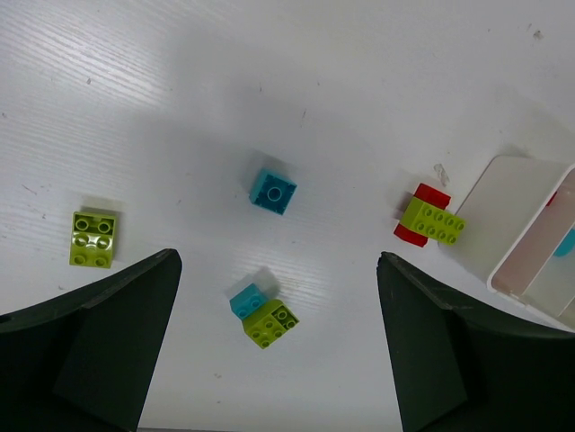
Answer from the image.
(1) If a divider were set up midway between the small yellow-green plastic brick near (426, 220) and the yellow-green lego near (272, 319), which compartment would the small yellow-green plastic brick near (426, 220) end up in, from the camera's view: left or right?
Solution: right
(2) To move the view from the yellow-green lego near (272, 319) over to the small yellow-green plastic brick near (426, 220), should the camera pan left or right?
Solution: right
